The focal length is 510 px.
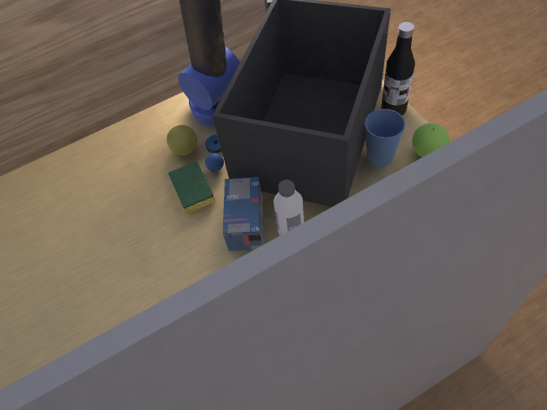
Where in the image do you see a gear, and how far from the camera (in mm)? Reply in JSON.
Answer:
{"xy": [213, 144], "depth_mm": 1190}

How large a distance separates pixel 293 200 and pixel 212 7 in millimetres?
412

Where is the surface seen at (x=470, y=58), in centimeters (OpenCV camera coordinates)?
(86.9, -64.6, 225.8)

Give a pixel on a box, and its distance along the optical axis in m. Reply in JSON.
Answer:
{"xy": [242, 214], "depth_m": 0.998}

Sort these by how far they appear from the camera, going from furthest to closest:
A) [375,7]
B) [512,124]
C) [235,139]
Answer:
[375,7]
[235,139]
[512,124]

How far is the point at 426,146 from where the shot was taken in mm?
1076

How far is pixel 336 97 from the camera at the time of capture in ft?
4.104

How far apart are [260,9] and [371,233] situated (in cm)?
123.9

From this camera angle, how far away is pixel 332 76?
127.5cm

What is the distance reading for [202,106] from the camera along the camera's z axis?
1201mm

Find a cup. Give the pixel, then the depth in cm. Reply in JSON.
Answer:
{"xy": [382, 128], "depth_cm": 110.9}

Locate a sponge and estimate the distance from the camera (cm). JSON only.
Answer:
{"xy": [191, 187], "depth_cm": 110.5}

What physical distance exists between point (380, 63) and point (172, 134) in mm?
490

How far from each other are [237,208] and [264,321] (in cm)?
55.4

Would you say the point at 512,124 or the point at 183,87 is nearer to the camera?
the point at 512,124

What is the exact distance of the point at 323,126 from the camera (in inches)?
47.30

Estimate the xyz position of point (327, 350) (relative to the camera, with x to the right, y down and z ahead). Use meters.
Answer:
(0.069, 0.184, 0.644)

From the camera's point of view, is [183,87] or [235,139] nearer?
[235,139]

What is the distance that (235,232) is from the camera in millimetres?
977

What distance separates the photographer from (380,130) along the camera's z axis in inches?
43.88

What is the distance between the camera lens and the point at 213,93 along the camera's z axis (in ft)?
3.759
